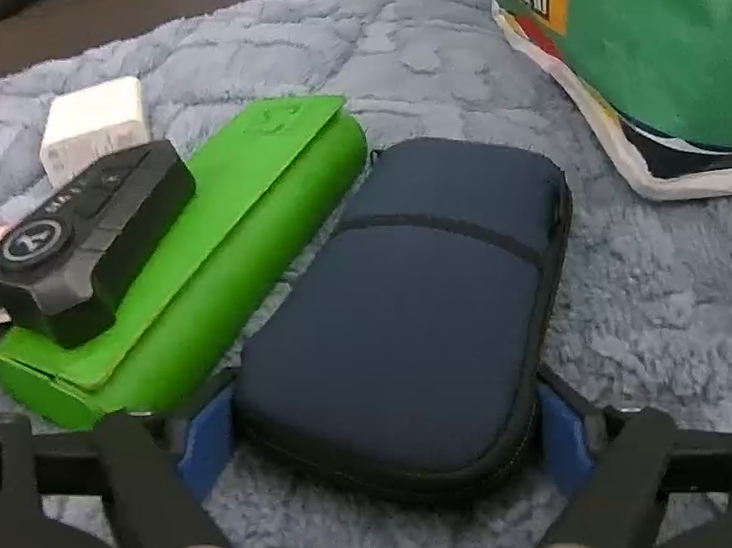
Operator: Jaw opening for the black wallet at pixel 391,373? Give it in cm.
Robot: 6.1cm.
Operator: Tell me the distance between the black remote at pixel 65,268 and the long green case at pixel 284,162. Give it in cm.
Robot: 8.3cm.
